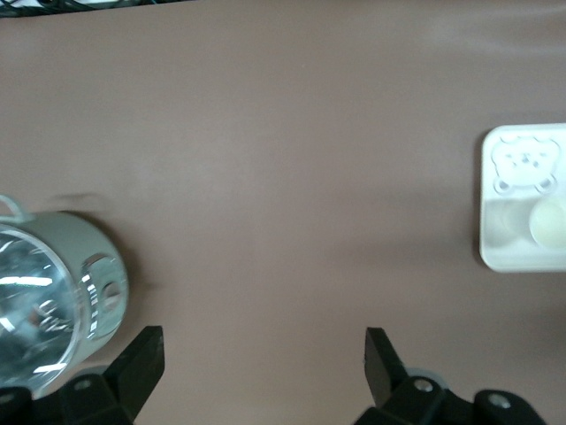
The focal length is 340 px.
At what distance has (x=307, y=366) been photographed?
57.3 centimetres

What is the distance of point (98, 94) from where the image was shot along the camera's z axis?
21.81 inches

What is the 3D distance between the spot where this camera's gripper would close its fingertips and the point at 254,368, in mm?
461

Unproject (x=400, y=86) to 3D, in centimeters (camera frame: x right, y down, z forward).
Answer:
(17.6, -20.0, 52.6)

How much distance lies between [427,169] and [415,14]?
235 millimetres

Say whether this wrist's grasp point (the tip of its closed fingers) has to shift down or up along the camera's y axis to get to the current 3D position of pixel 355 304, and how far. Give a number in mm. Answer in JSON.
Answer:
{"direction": "down", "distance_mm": 81}

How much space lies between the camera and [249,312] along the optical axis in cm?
57.1

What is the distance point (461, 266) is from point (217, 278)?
0.396 meters

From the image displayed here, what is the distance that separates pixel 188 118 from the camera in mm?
549

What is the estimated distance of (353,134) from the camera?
0.536 meters

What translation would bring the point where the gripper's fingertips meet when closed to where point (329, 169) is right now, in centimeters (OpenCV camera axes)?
(7.9, -13.6, 37.9)

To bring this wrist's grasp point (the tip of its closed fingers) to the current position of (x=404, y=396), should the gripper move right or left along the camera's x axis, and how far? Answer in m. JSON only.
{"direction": "right", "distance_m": 0.046}

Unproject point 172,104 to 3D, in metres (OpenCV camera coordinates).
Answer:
(-0.183, -0.180, 0.548)

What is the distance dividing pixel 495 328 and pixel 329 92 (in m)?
0.463

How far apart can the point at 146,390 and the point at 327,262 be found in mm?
438

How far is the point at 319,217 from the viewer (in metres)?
0.550

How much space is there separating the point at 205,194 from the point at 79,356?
0.293 meters

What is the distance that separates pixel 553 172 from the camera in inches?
20.56

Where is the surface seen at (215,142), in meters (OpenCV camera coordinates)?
(-0.113, -0.118, 0.550)

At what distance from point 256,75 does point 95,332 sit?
447 mm

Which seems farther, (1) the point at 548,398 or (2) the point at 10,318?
(1) the point at 548,398

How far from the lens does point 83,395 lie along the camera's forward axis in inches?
4.02

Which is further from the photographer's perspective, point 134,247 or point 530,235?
point 134,247

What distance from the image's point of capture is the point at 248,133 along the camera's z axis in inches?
21.47
